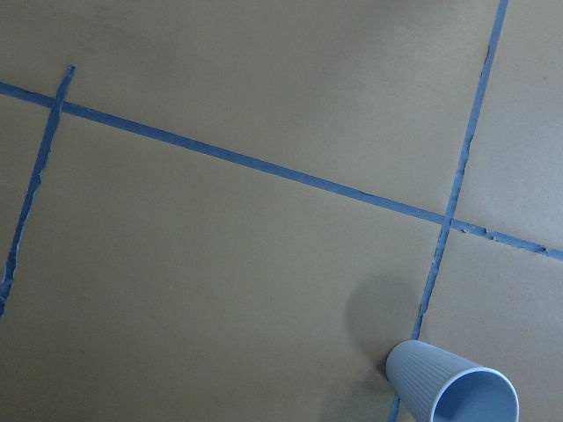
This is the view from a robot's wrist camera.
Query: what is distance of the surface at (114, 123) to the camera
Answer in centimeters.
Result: Its depth is about 37.7cm.
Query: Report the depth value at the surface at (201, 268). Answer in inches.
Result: Roughly 15.6in from the viewpoint.
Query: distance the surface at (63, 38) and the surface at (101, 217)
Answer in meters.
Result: I get 0.165m.
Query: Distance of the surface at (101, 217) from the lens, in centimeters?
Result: Roughly 37.8cm.
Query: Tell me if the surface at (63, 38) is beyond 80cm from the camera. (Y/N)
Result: N
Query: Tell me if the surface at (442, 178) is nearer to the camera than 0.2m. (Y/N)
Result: N
